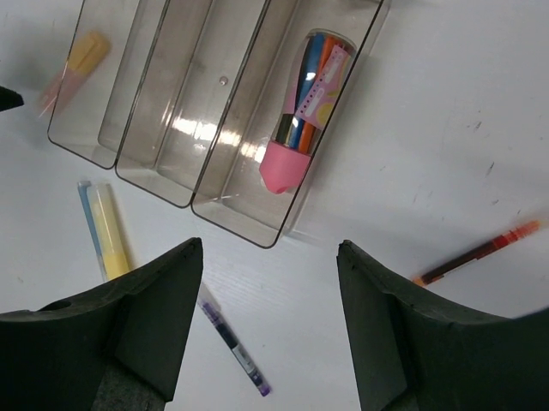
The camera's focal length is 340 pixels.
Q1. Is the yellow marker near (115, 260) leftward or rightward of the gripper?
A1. left

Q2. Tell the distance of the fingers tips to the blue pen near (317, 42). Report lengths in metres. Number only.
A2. 0.182

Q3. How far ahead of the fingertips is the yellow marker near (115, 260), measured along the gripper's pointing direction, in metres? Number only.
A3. 0.098

